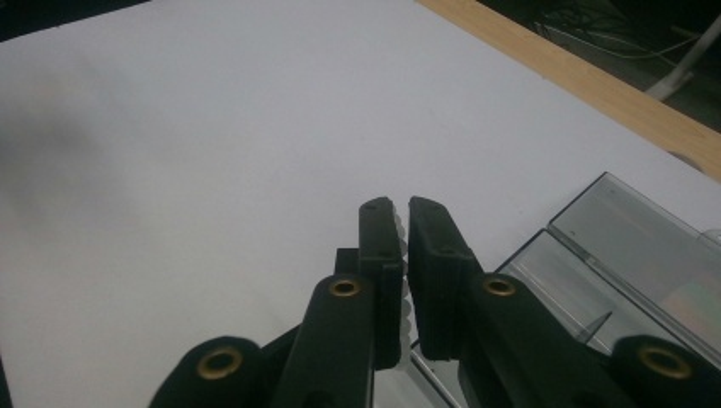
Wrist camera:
**Question:** Is the distance from the camera to the spot at column 419, row 111 smaller than the distance from the camera to the spot at column 607, row 186?
**Answer:** no

**Question:** Taking 32in as the threshold, is the spot at column 478, row 141 beyond it from the camera?
**Answer:** no

**Question:** How far back is the spot at column 415, row 107 relative to the spot at column 658, row 325, as seen by the camera (inches)?
**Answer:** 5in

**Question:** How far apart, point to point, are the spot at column 658, row 325 and the spot at column 419, row 111 (inches)?
**Answer:** 10in

**Question:** Depth of the spot at column 128, row 38 from the viewer (inches)?
**Answer:** 17in

**Question:** I'd like the distance from the camera to the spot at column 584, row 201. (in inches)
**Answer:** 12in

